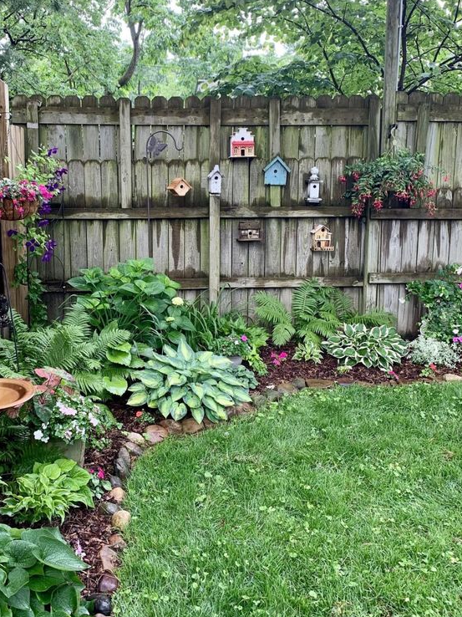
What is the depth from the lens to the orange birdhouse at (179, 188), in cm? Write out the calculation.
Opposite edges: (171, 181), (188, 194)
Physical size parallel to the image plane ≈ 17.7 cm
Apparent size = √((188 − 171)² + (194 − 181)²) = 21 px
Focal length ≈ 580 px
Distance = focal length × physical size ÷ apparent size = 580 × 17.7 ÷ 21 = 488.9 cm
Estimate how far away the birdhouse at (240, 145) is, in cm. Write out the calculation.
Opposite edges: (242, 127), (242, 158)
Physical size parallel to the image plane ≈ 25.8 cm
Apparent size = 158 − 127 = 31 px
Distance = focal length × physical size ÷ apparent size = 580 × 25.8 ÷ 31 = 482.7 cm
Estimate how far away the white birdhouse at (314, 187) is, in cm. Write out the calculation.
Opposite edges: (315, 166), (313, 204)
Physical size parallel to the image plane ≈ 32.3 cm
Apparent size = √((315 − 313)² + (204 − 166)²) = 38 px
Distance = focal length × physical size ÷ apparent size = 580 × 32.3 ÷ 38 = 493.0 cm
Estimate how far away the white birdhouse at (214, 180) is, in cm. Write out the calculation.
Opposite edges: (215, 165), (215, 195)
Physical size parallel to the image plane ≈ 25.2 cm
Apparent size = 195 − 165 = 30 px
Distance = focal length × physical size ÷ apparent size = 580 × 25.2 ÷ 30 = 487.2 cm
